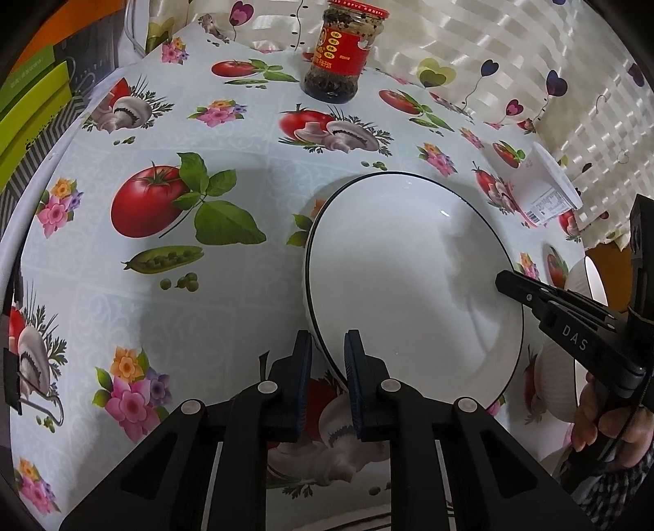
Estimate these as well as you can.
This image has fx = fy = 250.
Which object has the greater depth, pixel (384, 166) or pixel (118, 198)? Pixel (384, 166).
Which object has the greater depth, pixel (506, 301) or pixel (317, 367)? Pixel (506, 301).
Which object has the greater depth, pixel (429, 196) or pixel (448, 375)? Pixel (429, 196).
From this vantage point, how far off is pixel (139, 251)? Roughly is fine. 13cm.
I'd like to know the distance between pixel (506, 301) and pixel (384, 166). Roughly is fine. 16cm.
